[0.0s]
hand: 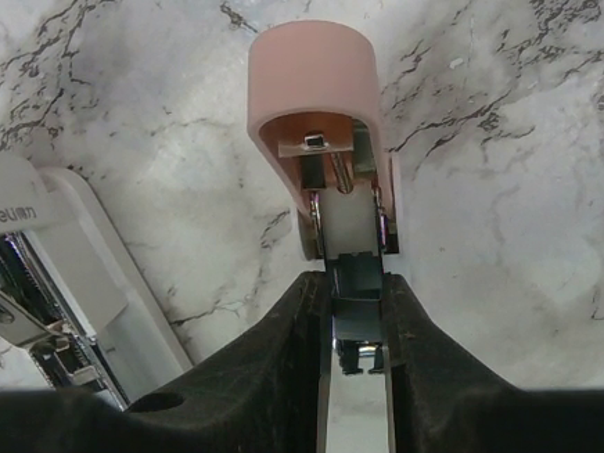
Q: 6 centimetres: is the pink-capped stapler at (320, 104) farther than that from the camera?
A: yes
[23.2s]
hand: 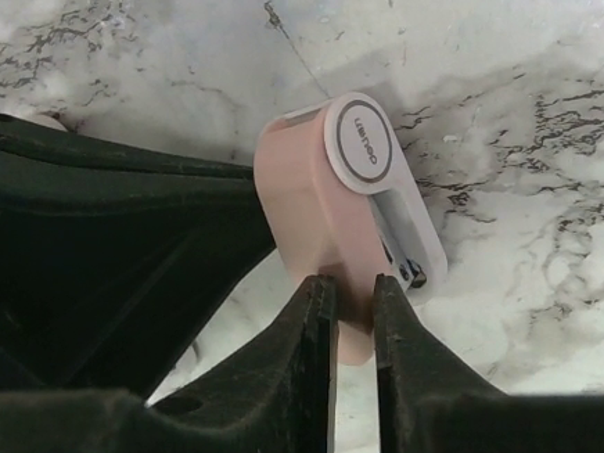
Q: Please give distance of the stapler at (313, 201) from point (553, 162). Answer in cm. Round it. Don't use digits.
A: seven centimetres
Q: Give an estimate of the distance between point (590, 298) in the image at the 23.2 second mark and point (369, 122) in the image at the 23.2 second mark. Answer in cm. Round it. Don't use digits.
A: eight centimetres
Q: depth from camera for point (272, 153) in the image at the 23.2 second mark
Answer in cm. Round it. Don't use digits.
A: fifteen centimetres
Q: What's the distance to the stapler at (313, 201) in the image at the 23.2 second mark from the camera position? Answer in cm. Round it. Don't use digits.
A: fourteen centimetres
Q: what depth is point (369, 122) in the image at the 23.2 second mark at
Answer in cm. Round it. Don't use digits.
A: fifteen centimetres
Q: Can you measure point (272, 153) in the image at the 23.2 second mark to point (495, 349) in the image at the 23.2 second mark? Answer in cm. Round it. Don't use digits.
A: ten centimetres
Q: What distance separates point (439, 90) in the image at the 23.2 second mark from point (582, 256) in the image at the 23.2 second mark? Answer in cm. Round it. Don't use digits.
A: six centimetres
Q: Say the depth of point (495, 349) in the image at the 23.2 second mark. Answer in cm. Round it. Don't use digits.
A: nineteen centimetres
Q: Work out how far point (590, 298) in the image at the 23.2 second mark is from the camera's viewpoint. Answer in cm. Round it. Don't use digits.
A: seventeen centimetres
